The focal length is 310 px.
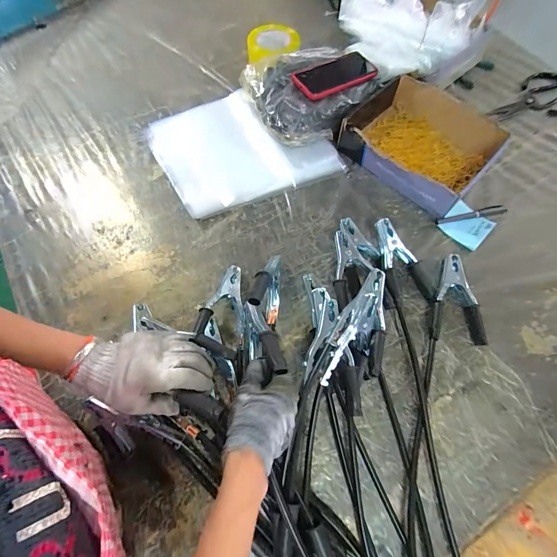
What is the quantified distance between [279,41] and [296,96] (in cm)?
22.0

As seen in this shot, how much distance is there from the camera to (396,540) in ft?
1.31

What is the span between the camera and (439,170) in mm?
576

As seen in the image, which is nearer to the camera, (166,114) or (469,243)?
(469,243)

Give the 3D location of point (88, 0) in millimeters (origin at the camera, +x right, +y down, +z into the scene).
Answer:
(-508, -741, 830)

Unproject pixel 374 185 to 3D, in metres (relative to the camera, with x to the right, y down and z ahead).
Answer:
(0.184, -0.178, 0.596)

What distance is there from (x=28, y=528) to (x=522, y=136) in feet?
2.90

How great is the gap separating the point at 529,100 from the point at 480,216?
1.064 feet

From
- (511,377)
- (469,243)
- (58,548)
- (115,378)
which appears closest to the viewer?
(58,548)

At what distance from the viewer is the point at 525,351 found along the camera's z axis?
0.48 m

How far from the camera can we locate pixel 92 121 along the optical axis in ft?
2.21

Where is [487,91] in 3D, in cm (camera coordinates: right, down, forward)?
(46.2, -41.3, 68.7)

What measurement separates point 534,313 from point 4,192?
97.6 cm

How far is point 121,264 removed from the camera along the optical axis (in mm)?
539

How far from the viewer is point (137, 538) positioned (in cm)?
38.9

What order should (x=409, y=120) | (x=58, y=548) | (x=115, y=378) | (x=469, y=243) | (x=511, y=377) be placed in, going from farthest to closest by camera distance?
1. (x=409, y=120)
2. (x=469, y=243)
3. (x=511, y=377)
4. (x=115, y=378)
5. (x=58, y=548)

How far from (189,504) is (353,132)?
643 mm

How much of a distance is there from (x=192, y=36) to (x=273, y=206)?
547mm

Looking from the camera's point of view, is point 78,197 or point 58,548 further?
point 78,197

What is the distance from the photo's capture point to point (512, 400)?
1.476 feet

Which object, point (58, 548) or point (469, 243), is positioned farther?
point (469, 243)

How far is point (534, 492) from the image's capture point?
41.3 centimetres

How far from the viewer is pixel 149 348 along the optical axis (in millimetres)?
368
